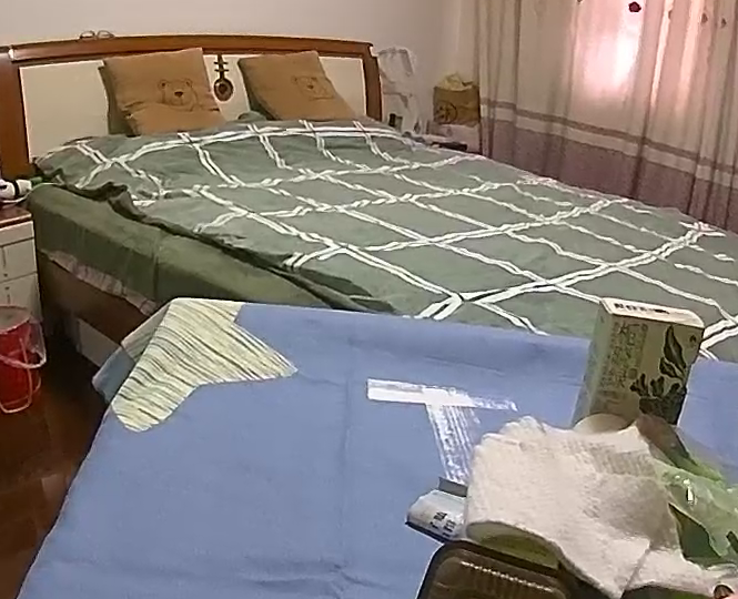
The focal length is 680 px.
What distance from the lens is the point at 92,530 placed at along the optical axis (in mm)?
347

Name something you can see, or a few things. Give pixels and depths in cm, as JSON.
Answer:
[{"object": "blue-clothed table", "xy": [192, 586], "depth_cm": 31.9}]

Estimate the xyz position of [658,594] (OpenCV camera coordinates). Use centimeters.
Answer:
(14.3, 13.3, 28.3)

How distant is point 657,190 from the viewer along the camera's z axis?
3.150m

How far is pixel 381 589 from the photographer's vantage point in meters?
0.334

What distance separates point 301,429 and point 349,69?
2.988 meters

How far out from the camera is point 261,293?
1.350 m

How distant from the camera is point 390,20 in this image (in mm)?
3403

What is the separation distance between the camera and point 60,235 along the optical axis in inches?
74.43

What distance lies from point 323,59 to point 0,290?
1.854m

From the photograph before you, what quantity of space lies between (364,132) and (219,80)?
2.111 ft

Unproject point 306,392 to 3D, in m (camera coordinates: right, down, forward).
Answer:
(-0.048, 0.071, 0.519)

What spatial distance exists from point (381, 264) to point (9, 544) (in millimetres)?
1033

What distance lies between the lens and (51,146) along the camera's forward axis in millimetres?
2202

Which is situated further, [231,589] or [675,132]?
[675,132]

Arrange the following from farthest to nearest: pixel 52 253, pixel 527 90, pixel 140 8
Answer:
pixel 527 90 > pixel 140 8 > pixel 52 253

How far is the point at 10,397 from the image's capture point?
5.749ft
